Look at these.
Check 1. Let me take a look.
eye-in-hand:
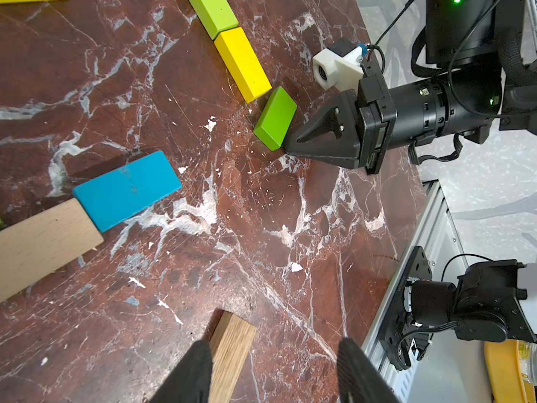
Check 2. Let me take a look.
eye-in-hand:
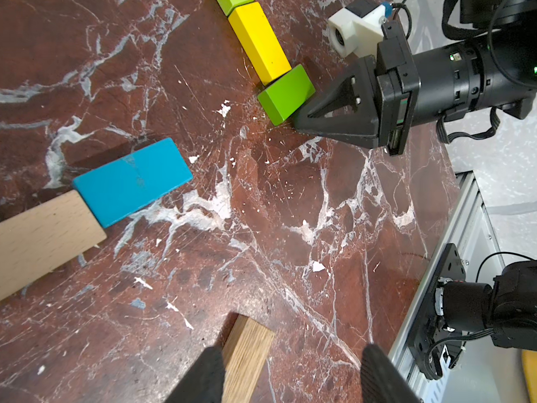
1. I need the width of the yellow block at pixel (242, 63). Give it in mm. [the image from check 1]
33 mm
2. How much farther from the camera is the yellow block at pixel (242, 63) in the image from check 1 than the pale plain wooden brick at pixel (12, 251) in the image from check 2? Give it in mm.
118 mm
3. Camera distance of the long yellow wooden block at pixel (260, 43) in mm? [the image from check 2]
246 mm
